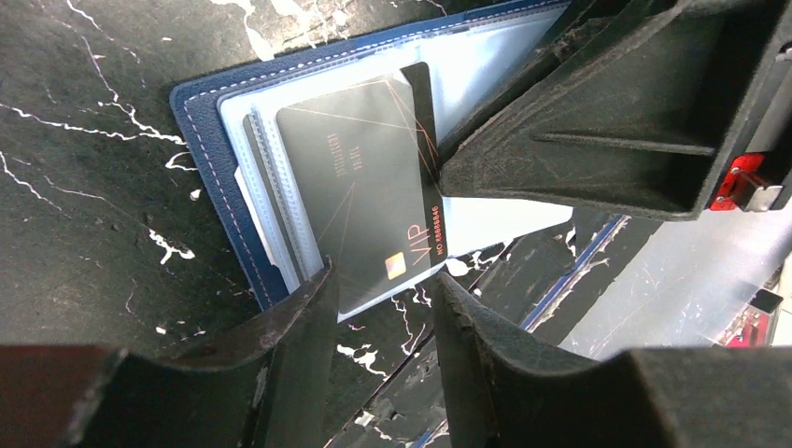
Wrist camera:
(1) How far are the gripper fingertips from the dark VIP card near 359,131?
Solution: 2.1 inches.
